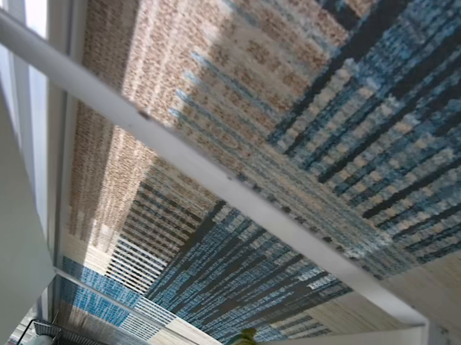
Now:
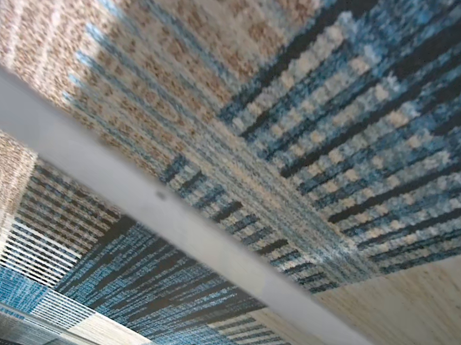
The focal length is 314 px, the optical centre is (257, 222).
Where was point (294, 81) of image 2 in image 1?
[319, 109]
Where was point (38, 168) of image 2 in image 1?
[139, 193]
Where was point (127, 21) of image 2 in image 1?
[202, 84]
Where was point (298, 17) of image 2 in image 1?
[316, 66]
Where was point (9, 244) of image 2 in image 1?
[113, 257]
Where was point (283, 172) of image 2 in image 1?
[320, 179]
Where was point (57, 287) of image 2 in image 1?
[147, 293]
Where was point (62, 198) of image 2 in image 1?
[155, 216]
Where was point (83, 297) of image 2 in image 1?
[166, 303]
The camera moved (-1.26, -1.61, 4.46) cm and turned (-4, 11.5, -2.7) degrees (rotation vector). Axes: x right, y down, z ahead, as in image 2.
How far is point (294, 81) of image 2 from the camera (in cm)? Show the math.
In image 1: (319, 109)
Lens distortion: small, but non-square pixels can throw off triangulation
Depth ≈ 12.7 cm
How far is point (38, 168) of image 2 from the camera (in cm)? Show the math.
In image 1: (139, 193)
Lens distortion: small
Corrected for the turn = (139, 193) rotated by (4, -11.5, 2.7) degrees = (61, 159)
Disparity in x = 61 − 38 = 23 px
Pixels from centre = 61 − 257 = -196 px
Depth = (focal length × move right − pixels from centre × move ahead) ÷ disparity = (314 × (-1.26) − (-196) × 4.46) ÷ 23 = (-395.64 − (-874.16)) ÷ 23 = 478.52 ÷ 23 = 20.8 cm
